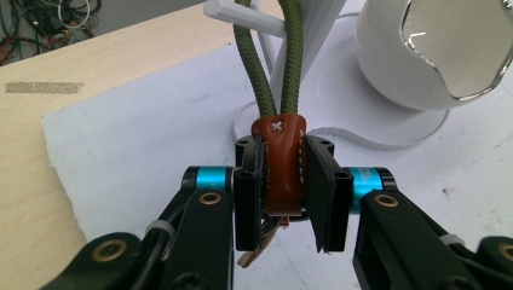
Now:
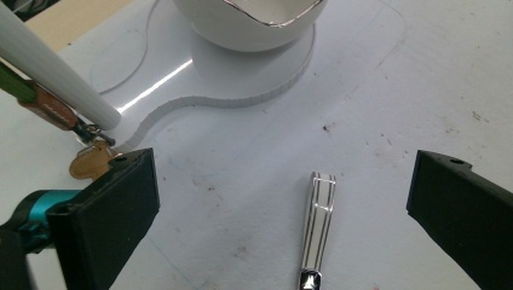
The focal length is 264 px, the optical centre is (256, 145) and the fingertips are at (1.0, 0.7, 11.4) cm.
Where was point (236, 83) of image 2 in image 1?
[379, 128]
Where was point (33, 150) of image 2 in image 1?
[187, 133]
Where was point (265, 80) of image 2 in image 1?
[404, 133]
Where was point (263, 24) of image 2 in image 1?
[448, 94]
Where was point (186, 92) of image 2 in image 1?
[335, 123]
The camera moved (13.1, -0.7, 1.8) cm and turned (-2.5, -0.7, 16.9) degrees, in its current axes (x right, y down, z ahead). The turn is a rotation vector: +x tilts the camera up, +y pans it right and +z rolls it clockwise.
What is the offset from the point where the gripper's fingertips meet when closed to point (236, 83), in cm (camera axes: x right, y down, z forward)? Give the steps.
Match in image 1: (379, 128)
Lens distortion: small
Corrected for the turn = (379, 128) rotated by (2.5, 0.7, -16.9) degrees = (372, 80)
Disparity in x = 372 - 236 = 136 px
Pixels from centre = 372 - 256 = 116 px
Depth = (focal length × move right - pixels from centre × move ahead) / disparity = (264 × 13.1 - 116 × 1.8) / 136 = (3458.4 - 208.8) / 136 = 3249.6 / 136 = 23.9 cm
Right of the camera = (x - centre x) × depth / focal length = (236 - 256) × 23.9 / 264 = -1.8 cm
Down from the camera = (y - centre y) × depth / focal length = (83 - 145) × 23.9 / 264 = -5.6 cm
Offset = (right, down, depth) - fingertips = (-1.8, -5.6, 23.9) - (1.0, 0.7, 11.4) = (-2.8, -6.3, 12.5) cm
Between the fingers? no
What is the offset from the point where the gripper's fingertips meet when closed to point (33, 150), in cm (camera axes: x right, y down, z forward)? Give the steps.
Match in image 1: (187, 133)
Lens distortion: small
Corrected for the turn = (187, 133) rotated by (2.5, 0.7, -16.9) degrees = (188, 142)
Disparity in x = 188 - 33 = 155 px
Pixels from centre = 188 - 256 = -68 px
Depth = (focal length × move right - pixels from centre × move ahead) / disparity = (264 × 13.1 - (-68) × 1.8) / 155 = (3458.4 - (-122.4)) / 155 = 3580.8 / 155 = 23.1 cm
Right of the camera ≈ -19.8 cm
Down from the camera ≈ 0.5 cm
Offset = (right, down, depth) - fingertips = (-19.8, 0.5, 23.1) - (1.0, 0.7, 11.4) = (-20.8, -0.2, 11.7) cm
Between the fingers? no
